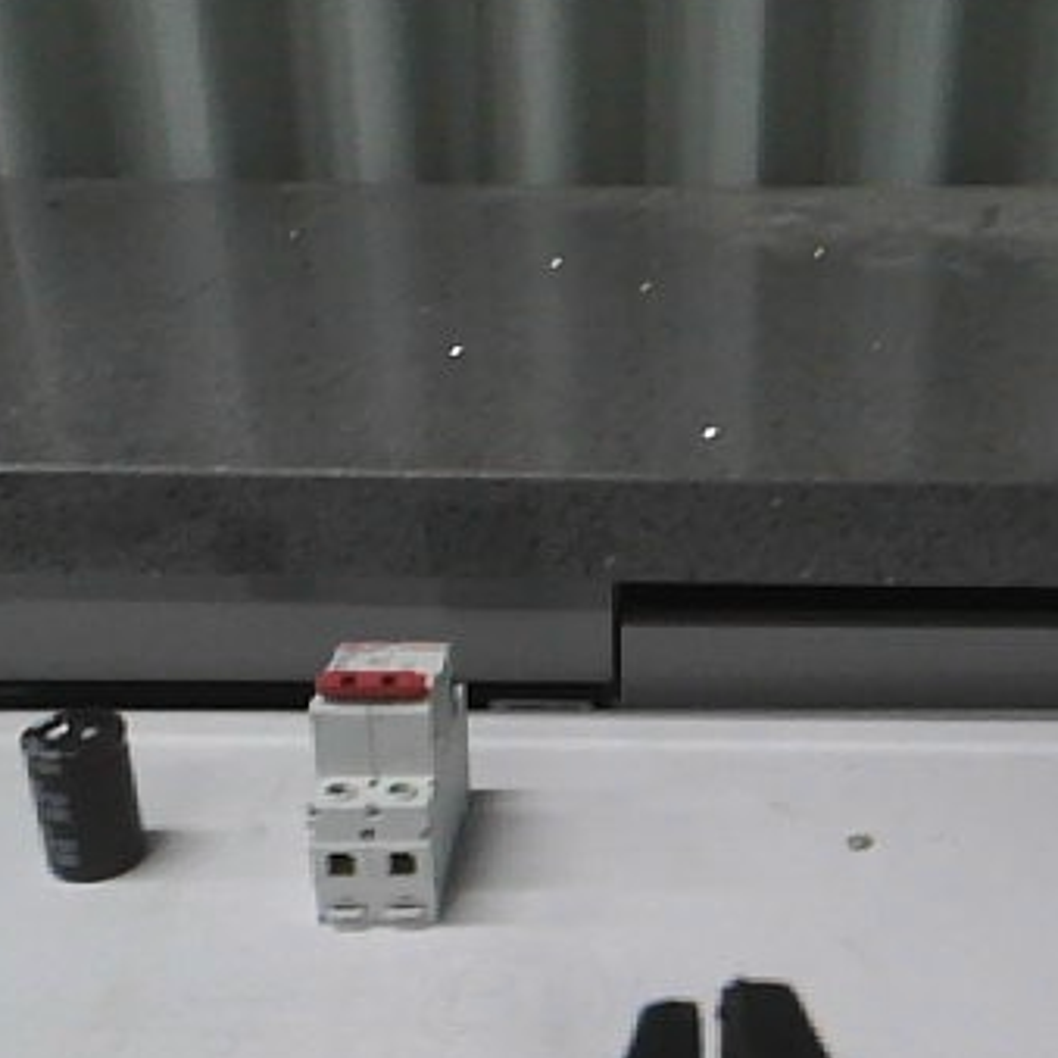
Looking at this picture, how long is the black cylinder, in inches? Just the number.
2.1
